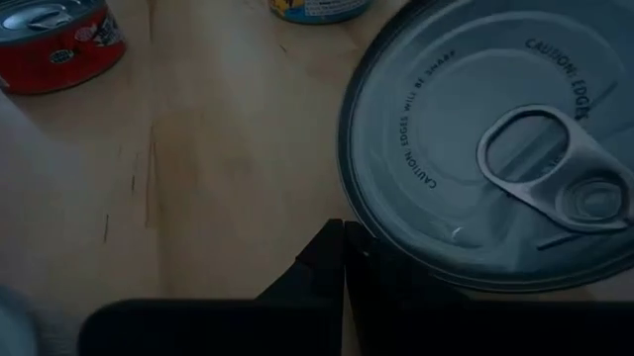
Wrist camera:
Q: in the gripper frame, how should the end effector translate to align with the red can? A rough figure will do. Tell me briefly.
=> Approximately 0.16 m to the left and 0.07 m up.
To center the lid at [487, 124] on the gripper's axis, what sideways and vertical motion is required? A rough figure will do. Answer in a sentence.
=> Aligning the claw with the lid at [487, 124] in gripper coordinates takes 0.05 m to the right and 0.04 m up.
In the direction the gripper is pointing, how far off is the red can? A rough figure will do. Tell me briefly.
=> 0.10 m forward.
